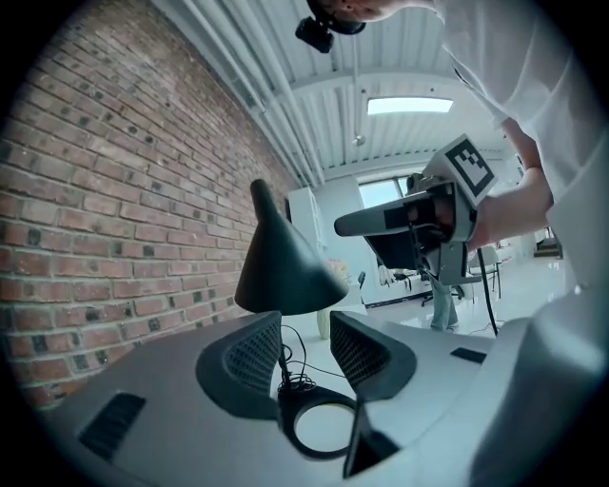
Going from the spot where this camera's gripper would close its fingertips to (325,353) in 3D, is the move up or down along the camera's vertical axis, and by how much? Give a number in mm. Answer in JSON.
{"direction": "down", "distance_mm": 321}

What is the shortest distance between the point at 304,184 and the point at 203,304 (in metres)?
2.602

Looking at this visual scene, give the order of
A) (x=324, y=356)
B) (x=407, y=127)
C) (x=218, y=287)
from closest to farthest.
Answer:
(x=324, y=356), (x=218, y=287), (x=407, y=127)

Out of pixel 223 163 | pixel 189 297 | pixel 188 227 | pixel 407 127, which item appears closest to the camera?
pixel 189 297

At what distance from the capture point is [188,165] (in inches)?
19.45

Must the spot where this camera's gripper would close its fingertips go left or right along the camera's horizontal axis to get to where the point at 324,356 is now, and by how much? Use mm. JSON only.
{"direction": "right", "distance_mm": 50}

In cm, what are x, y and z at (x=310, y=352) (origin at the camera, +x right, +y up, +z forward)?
(1.5, -38.1, 41.9)

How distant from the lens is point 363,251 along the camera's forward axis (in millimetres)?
2486

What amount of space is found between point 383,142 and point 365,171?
2.235 ft

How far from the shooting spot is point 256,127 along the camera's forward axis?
1208mm

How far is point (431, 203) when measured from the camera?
11.5 centimetres

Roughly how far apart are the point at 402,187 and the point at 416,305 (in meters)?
2.375

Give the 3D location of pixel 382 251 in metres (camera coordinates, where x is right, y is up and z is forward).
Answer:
(0.100, -0.013, 0.176)

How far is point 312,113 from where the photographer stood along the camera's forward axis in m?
1.502

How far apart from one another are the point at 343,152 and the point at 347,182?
1.935 feet

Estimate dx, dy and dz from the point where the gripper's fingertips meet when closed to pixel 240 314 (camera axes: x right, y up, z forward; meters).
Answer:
(-0.362, -0.338, 0.572)

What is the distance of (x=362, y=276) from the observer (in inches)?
72.70

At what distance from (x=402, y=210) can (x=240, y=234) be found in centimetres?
84.4

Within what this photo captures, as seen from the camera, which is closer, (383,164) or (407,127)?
(407,127)

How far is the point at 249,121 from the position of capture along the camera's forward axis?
42.52 inches

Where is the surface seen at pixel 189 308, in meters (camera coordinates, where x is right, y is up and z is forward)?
(-0.439, -0.254, 0.425)

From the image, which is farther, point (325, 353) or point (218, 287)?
point (218, 287)

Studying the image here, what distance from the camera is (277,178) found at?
1.560 m

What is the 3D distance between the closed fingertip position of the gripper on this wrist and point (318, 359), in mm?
417

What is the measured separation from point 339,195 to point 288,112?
5.645 feet

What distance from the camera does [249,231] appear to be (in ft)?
2.997

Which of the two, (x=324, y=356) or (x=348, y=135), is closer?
(x=324, y=356)
